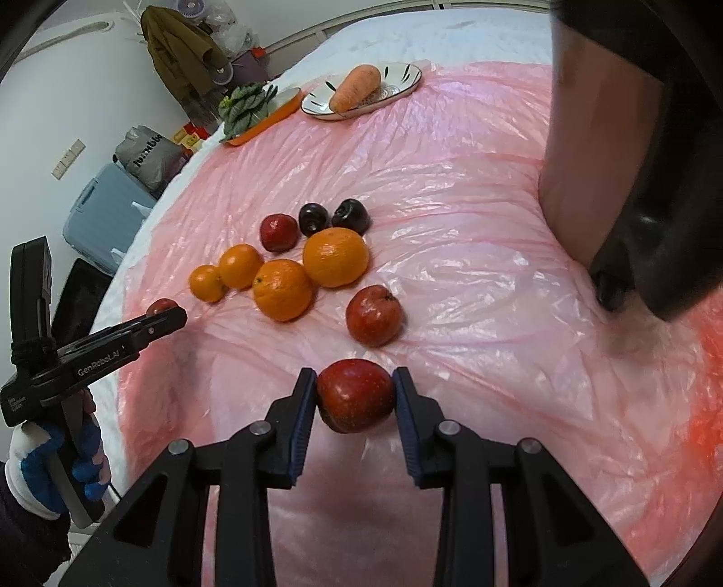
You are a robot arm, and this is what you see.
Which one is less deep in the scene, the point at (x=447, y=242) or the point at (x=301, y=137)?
point at (x=447, y=242)
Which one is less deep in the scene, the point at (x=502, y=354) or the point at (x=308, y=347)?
point at (x=502, y=354)
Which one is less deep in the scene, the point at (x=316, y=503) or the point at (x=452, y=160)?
point at (x=316, y=503)
